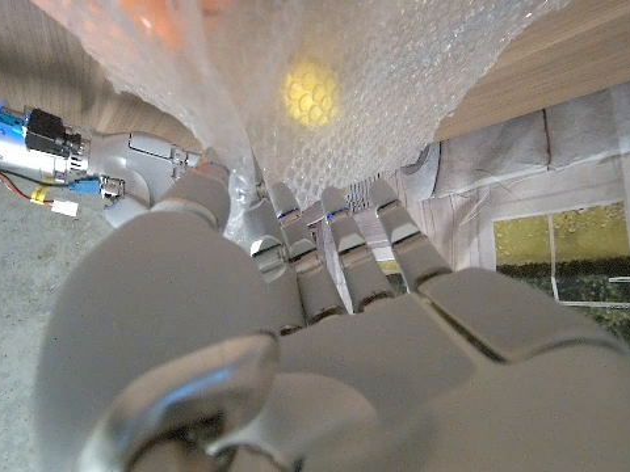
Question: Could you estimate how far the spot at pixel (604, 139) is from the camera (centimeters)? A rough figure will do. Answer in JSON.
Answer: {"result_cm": 42}

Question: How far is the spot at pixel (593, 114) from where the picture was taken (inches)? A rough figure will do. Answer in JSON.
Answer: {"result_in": 17}

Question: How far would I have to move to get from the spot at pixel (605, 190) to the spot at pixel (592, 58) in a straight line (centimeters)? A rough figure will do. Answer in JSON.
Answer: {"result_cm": 16}

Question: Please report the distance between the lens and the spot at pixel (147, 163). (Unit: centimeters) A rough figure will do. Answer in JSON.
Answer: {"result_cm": 33}

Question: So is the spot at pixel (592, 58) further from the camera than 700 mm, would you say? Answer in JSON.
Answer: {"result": false}

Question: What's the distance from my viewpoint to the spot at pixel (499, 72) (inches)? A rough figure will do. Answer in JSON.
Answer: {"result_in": 15}

